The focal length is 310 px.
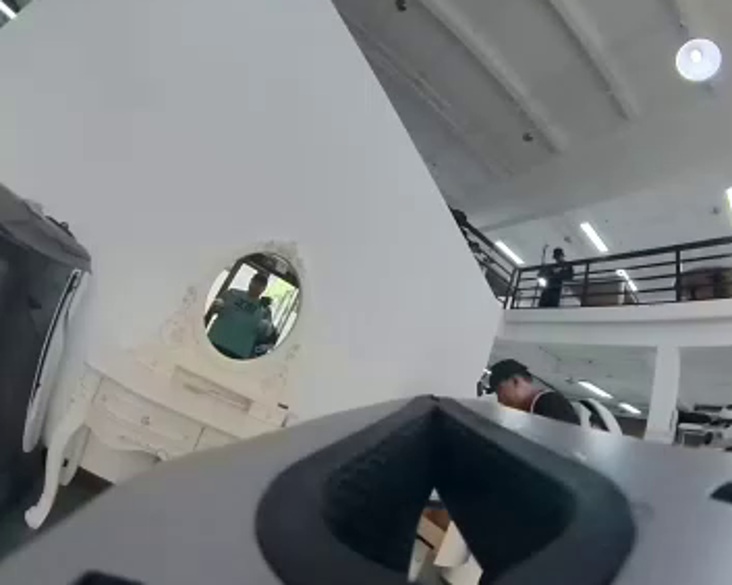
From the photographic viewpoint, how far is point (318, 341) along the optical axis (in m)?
1.758

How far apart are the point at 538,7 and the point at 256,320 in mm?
5552

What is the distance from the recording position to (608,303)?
135.87 inches

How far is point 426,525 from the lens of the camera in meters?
1.331

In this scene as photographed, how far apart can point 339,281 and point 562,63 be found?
206.01 inches

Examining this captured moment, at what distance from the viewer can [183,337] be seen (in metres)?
1.465

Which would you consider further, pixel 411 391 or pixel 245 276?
pixel 411 391

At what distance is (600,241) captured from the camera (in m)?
5.450

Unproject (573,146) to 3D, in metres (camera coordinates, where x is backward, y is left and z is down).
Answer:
(-4.808, -4.005, -2.831)

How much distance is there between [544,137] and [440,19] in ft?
9.711

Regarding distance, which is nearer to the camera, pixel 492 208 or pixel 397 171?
pixel 397 171

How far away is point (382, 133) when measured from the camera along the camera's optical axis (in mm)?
2002

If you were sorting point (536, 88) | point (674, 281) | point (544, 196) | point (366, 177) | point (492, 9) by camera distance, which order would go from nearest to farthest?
point (366, 177)
point (674, 281)
point (492, 9)
point (536, 88)
point (544, 196)

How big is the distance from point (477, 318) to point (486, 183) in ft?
18.410

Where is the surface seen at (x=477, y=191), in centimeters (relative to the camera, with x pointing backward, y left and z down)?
(-706.3, -272.2, -247.0)

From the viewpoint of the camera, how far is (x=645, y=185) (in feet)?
12.271

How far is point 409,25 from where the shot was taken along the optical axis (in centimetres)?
414.5

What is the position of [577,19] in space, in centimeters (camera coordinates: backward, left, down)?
(-285.1, -296.5, -400.4)

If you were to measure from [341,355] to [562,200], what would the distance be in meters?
5.563

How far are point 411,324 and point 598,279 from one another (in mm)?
3432

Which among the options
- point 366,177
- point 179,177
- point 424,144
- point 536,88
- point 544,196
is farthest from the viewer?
point 424,144

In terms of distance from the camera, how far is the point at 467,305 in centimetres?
229.0

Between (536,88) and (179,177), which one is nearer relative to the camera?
(179,177)
